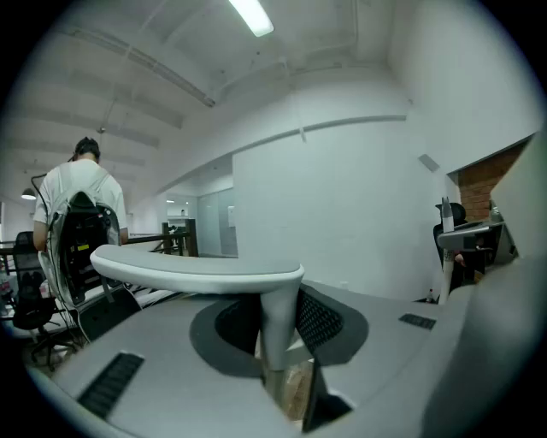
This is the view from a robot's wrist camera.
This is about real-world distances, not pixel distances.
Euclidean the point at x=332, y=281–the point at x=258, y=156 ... 171 centimetres
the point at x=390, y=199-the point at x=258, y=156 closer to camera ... The point at x=390, y=199
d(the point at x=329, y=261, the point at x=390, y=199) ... 88 centimetres
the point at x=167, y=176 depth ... 243 centimetres
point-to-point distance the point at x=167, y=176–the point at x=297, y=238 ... 319 centimetres
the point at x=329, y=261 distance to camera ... 125 centimetres
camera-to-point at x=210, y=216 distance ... 439 centimetres
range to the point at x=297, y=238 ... 138 centimetres
